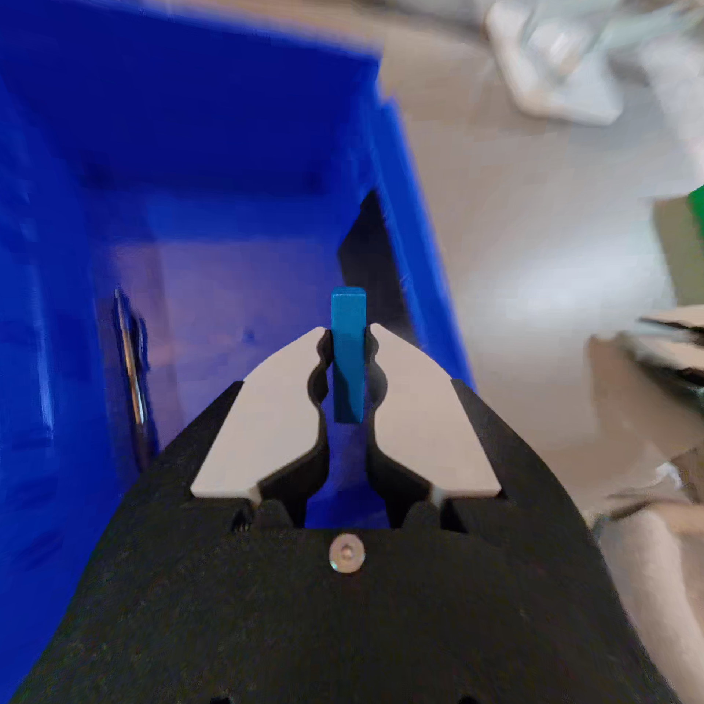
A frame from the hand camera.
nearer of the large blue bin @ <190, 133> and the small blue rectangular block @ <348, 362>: The small blue rectangular block
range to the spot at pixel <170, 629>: 4.2 centimeters
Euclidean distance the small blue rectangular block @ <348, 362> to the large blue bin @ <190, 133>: 20.2 centimeters
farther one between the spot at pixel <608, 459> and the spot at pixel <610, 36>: The spot at pixel <610, 36>
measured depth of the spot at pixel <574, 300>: 35.9 centimeters
